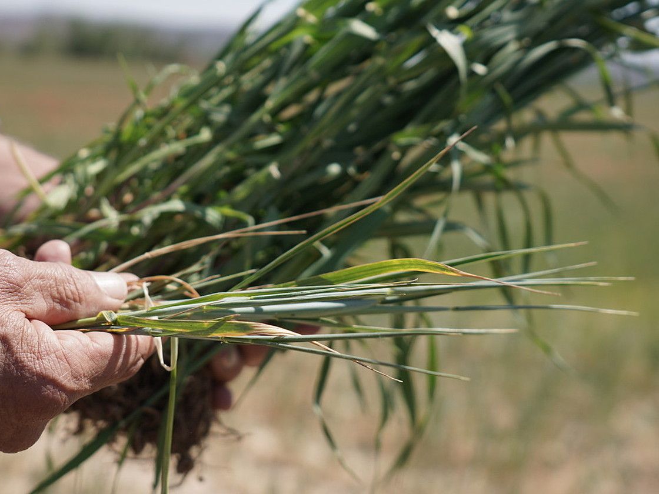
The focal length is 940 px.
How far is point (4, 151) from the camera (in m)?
0.981
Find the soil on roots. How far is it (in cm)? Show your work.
Pixel: (152, 415)
Opposite edges: (72, 403), (214, 417)
Size in the image = sqrt((214 - 72)^2 + (417 - 403)^2) = 143 px
True size ≈ 13.0 cm
Distance from the camera = focal length * true size / size in the image = 940 * 13.0 / 143 = 85.5 cm
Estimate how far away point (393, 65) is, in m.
0.850
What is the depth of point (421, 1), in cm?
86.3
